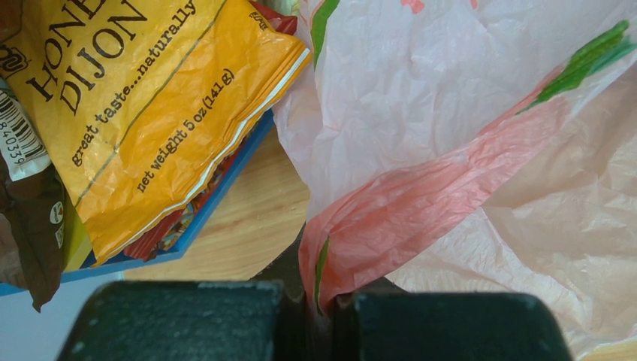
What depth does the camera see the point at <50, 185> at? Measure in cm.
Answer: 20.3 cm
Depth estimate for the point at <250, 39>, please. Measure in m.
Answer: 0.178 m
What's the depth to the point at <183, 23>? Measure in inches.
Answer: 7.3 in
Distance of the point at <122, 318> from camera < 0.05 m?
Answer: yes
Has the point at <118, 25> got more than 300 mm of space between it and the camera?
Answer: no
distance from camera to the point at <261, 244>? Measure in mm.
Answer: 358 mm
